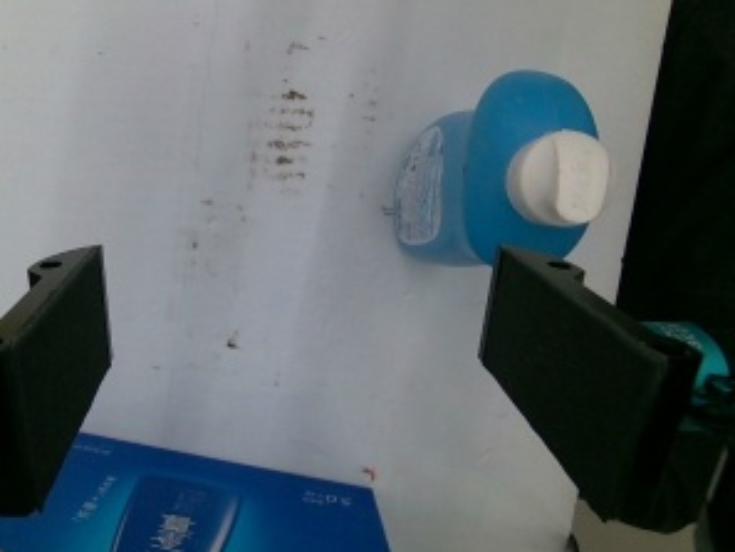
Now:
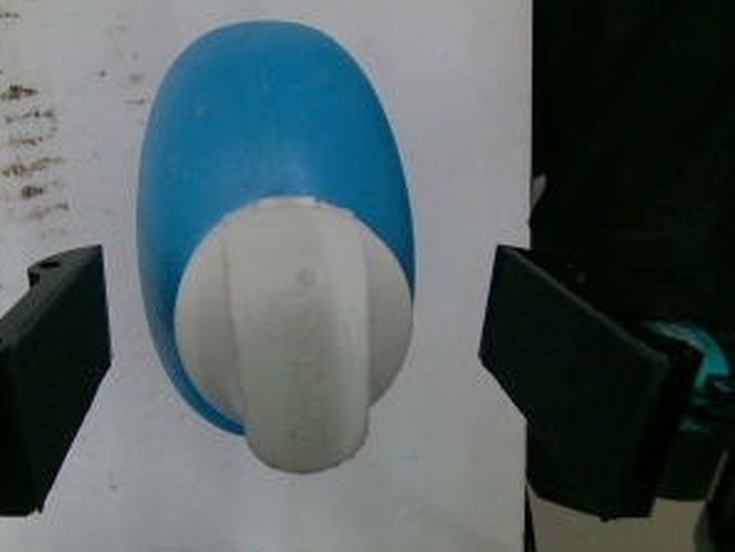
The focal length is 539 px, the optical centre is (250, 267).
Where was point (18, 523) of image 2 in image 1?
[200, 394]
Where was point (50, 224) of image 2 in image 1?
[290, 184]
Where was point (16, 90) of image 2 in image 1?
[293, 94]
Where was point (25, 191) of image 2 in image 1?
[279, 159]
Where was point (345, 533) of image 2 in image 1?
[438, 465]
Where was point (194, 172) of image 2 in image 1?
[513, 122]
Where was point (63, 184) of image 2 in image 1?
[306, 160]
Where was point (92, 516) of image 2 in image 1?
[255, 402]
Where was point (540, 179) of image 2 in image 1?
[631, 241]
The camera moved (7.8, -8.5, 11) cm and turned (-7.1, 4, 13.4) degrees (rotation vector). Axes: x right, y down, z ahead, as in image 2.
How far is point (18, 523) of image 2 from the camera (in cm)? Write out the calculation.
Same point in image 1: (200, 394)
Lens distortion: small
Corrected for the turn = (200, 394) rotated by (7.1, -4, -13.4) degrees = (186, 339)
Disparity in y = 339 - 523 = -184 px
Pixels from centre = 339 - 267 = 72 px
Depth = (focal length × move down - pixels from centre × move ahead) / disparity = (539 × (-8.5) - 72 × 11) / (-184) = (-4581.5 - 792) / (-184) = -5373.5 / (-184) = 29.2 cm
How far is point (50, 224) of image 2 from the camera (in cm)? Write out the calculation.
Same point in image 1: (290, 184)
Lens distortion: small
Corrected for the turn = (290, 184) rotated by (7.1, -4, -13.4) degrees = (224, 112)
Disparity in x = 224 - 50 = 174 px
Pixels from centre = 224 - 250 = -26 px
Depth = (focal length × move right - pixels from centre × move ahead) / disparity = (539 × 7.8 - (-26) × 11) / 174 = (4204.2 - (-286)) / 174 = 4490.2 / 174 = 25.8 cm
